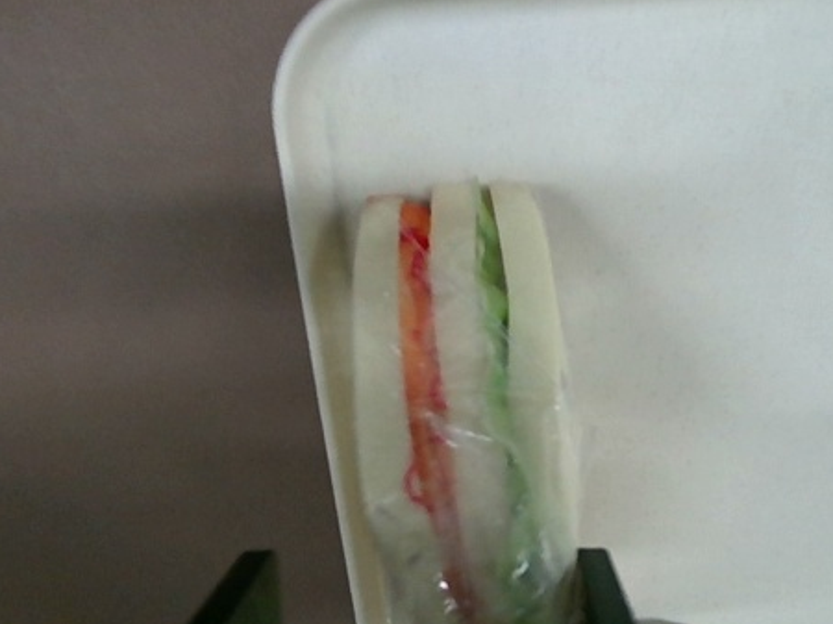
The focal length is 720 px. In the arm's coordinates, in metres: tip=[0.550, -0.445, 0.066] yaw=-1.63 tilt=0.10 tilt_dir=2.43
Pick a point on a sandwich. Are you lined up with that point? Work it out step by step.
Sandwich: at (467, 491)
Where the gripper would land: (468, 565)
Error right in the picture ≈ 0.002 m
Error up in the picture ≈ 0.026 m
Picture right, in the arm's axes = (cos(yaw), sin(yaw)) = (cos(-1.63), sin(-1.63)) = (-0.059, -0.998)
Picture up, in the arm's axes = (-sin(yaw), cos(yaw)) = (0.998, -0.059)
Move = error right × picture right + error up × picture up = 0.002 × (-0.059, -0.998) + 0.026 × (0.998, -0.059) = (0.026, -0.004) m
Goal = tip + move = (0.550, -0.445) + (0.026, -0.004) = (0.576, -0.449) m
Length of the move = √(0.026² + (-0.004)²) = 0.026 m
Lined up (within 0.02 m)? 0.026 ≥ 0.02, so no
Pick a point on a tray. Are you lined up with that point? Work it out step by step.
Tray: at (815, 254)
Where the gripper would land: (468, 565)
Error right in the picture ≈ 0.092 m
Error up in the picture ≈ 0.063 m
Picture right, in the arm's axes = (cos(yaw), sin(yaw)) = (cos(-1.63), sin(-1.63)) = (-0.059, -0.998)
Picture up, in the arm's axes = (-sin(yaw), cos(yaw)) = (0.998, -0.059)
Move = error right × picture right + error up × picture up = 0.092 × (-0.059, -0.998) + 0.063 × (0.998, -0.059) = (0.057, -0.096) m
Goal = tip + move = (0.550, -0.445) + (0.057, -0.096) = (0.607, -0.541) m
Length of the move = √(0.057² + (-0.096)²) = 0.112 m
Lined up (within 0.02 m)? 0.112 ≥ 0.02, so no
